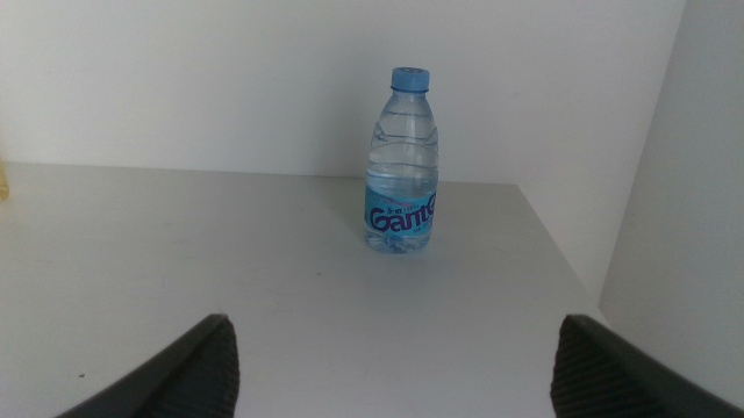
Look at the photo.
In the approach direction, what's the distance between the fingertips and the blue cap? Answer in cm.
37.0 centimeters
How far is the bottle @ (x=403, y=151) from the end of the gripper fingers? Answer in cm.
36.2 centimeters
Could you tell me how far to the left or right the blue cap is from the fingers? Answer in cm.
2.5 centimeters to the right
